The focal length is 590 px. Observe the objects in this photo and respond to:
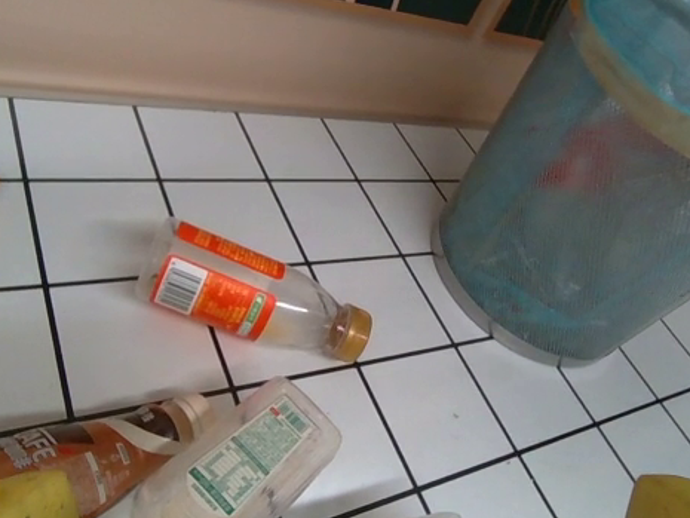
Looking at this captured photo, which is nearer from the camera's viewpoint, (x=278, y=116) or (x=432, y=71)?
(x=278, y=116)

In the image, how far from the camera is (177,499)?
0.272 meters

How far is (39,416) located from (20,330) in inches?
2.38

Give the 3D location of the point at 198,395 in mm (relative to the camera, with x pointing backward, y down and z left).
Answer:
(-342, 81, 87)

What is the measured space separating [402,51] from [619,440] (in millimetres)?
465

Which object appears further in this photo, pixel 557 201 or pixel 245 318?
pixel 557 201

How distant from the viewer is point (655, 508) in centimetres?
8.4

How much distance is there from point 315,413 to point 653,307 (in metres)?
0.302

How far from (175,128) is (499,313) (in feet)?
1.097

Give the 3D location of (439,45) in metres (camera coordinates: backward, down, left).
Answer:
(-0.697, -0.249, -0.111)

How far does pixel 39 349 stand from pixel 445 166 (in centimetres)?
47.6

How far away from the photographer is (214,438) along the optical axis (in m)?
0.301

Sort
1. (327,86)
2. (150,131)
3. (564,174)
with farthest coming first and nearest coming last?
(327,86) > (150,131) > (564,174)

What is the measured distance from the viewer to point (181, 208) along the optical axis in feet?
1.571

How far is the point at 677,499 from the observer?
0.079 m

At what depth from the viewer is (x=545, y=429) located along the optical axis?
0.469 meters

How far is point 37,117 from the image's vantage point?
0.483 metres

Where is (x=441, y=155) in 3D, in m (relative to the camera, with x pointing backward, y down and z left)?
(-0.698, -0.122, -0.113)

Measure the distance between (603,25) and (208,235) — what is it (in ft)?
0.922

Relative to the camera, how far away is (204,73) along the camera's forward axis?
596mm

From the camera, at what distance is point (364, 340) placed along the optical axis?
0.410 meters

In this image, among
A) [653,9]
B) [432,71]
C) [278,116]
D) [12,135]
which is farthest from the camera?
[432,71]

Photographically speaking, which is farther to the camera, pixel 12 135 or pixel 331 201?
pixel 331 201
